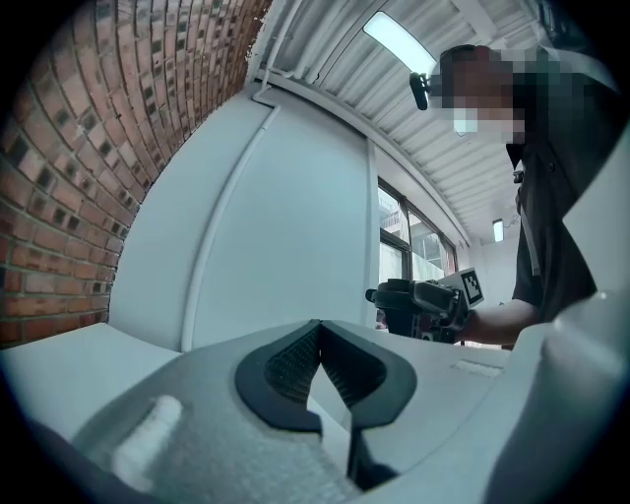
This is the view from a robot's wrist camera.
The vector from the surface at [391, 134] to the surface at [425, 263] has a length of 192.5 cm.
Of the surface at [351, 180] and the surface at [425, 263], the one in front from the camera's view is the surface at [351, 180].
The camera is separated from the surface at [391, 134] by 142.3 cm.
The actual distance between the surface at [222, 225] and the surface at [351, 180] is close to 92.5 cm.
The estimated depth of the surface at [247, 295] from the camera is 58.5 cm.
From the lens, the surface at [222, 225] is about 59.3 cm away.
